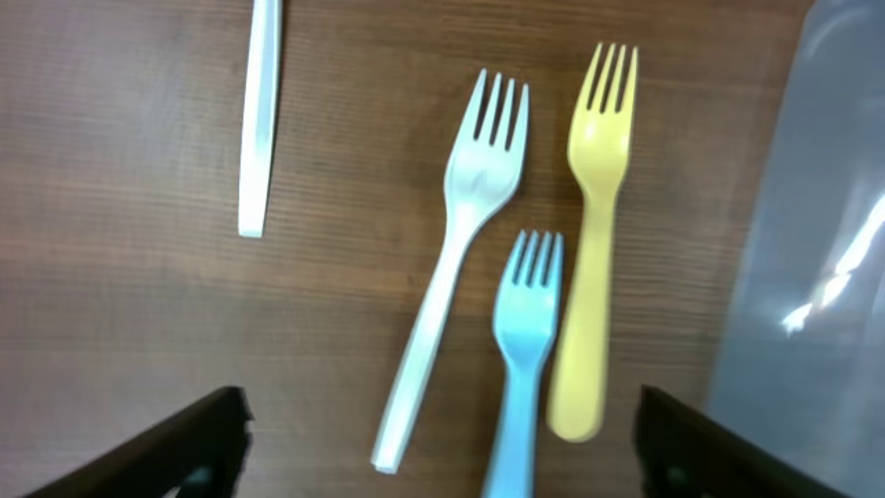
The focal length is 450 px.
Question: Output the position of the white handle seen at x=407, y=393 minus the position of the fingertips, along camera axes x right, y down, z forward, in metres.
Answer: -0.014, 0.026, 0.091

